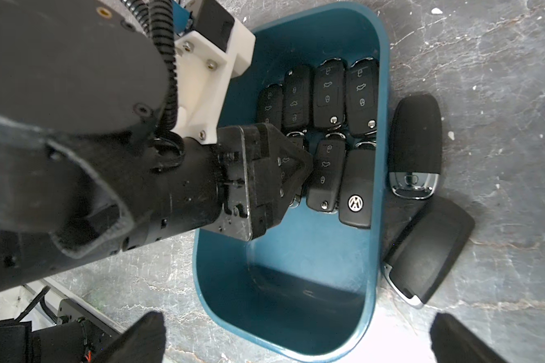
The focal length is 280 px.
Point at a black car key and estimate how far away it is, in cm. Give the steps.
Pixel: (364, 72)
Edges: (360, 137), (363, 59)
Span in the image = sqrt((363 - 360)^2 + (137 - 59)^2) = 78 px
Physical span ≈ 6.8 cm
Distance = focal length * physical span / span in the image = 280 * 6.8 / 78 = 24.4 cm
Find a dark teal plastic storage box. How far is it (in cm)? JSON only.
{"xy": [288, 287], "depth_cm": 26.2}
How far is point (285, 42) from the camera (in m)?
0.266
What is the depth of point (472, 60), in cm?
22.1
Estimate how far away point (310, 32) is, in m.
0.247
